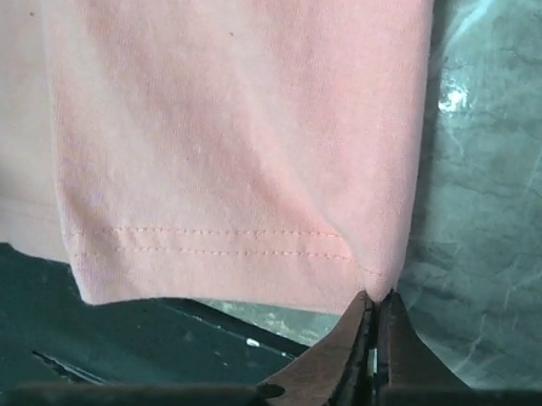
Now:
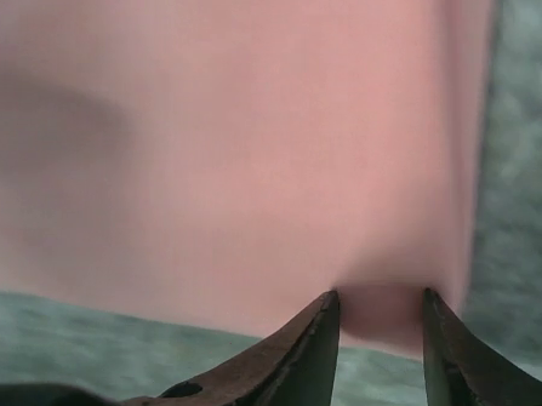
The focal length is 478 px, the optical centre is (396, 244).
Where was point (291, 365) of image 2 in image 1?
on the gripper
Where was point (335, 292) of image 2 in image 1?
moved
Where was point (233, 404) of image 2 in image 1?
on the gripper
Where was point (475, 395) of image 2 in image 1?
on the gripper
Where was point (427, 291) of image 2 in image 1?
on the gripper
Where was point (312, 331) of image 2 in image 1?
on the gripper
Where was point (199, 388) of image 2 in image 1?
on the gripper
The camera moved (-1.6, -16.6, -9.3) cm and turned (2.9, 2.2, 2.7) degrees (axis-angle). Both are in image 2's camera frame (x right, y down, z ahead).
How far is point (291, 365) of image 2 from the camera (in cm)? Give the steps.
Match in image 1: it moves with the camera, so can't triangulate
Estimated depth: about 9.0 cm
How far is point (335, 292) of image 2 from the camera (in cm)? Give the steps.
Match in image 1: it moved, so can't triangulate
Estimated depth: about 15.6 cm
